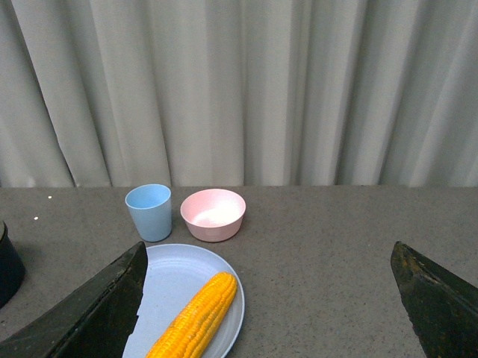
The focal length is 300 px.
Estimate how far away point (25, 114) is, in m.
0.606
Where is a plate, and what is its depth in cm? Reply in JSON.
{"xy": [168, 277], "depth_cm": 45.9}
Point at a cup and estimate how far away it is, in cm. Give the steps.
Location: (148, 212)
Opposite edges: (147, 184), (150, 242)
Apparent size = √((150 - 147)² + (242 - 184)²) = 58 px
Real size ≈ 10.6 cm
Depth = focal length × real size / apparent size = 300 × 10.6 / 58 = 54.8 cm
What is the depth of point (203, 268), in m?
0.464
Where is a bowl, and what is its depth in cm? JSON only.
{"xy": [213, 213], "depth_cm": 60.7}
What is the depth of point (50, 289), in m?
0.449
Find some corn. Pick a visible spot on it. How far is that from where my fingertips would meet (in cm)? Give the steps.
Where the fingertips would meet: at (262, 249), depth ≈ 10.0 cm
Corn: at (196, 317), depth ≈ 34.8 cm
Forward = object depth - fingertip depth = 34.8 - 10.0 = 24.8 cm
Right of the fingertips ≈ -5.9 cm
Down from the fingertips ≈ 13.6 cm
Total distance = √(forward² + right² + down²) = √(24.8² + (-5.9)² + 13.6²) = 28.9 cm
